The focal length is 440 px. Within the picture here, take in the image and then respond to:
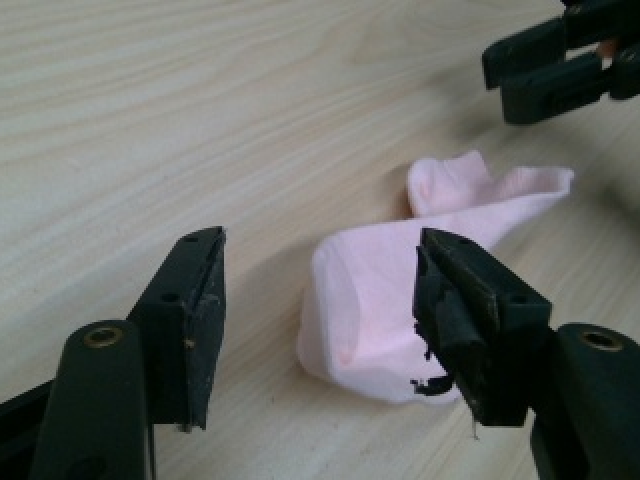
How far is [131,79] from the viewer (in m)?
0.174

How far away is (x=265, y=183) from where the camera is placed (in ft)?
0.599

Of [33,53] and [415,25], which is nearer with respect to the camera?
[33,53]

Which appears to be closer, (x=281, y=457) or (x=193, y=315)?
(x=193, y=315)

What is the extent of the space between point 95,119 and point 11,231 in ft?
0.177

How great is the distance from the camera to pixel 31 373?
0.117 meters

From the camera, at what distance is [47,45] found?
0.163 meters

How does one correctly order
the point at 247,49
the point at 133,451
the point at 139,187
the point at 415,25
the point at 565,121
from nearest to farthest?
the point at 133,451 → the point at 139,187 → the point at 247,49 → the point at 415,25 → the point at 565,121

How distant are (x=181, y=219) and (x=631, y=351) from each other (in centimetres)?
13.5

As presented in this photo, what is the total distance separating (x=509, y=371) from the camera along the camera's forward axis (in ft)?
0.248

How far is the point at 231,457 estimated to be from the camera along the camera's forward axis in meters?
0.132

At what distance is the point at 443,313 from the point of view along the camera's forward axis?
86mm

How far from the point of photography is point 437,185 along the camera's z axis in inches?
8.62

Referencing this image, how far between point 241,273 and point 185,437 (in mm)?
58

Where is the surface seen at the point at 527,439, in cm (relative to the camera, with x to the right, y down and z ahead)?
(8.6, 8.3, 18.7)

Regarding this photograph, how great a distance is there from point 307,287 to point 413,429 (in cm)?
6.6

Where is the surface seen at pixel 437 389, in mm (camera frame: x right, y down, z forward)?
(44, 57, 170)
